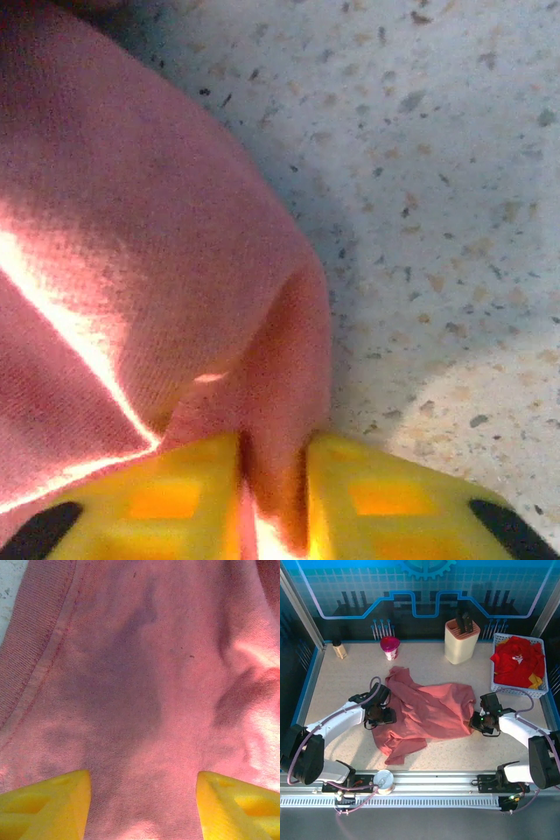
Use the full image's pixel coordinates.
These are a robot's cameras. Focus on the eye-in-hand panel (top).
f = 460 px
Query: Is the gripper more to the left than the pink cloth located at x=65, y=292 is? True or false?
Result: false
